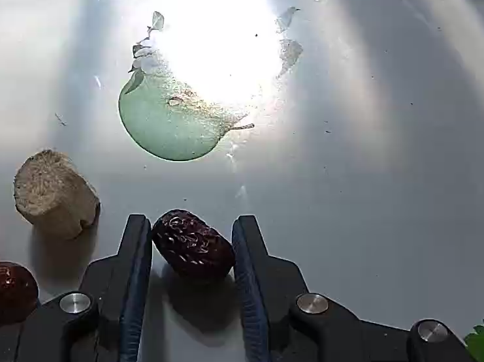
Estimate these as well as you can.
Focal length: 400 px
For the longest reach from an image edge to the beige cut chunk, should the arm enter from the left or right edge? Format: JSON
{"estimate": "right"}

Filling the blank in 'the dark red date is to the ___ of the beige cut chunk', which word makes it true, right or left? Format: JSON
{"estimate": "right"}

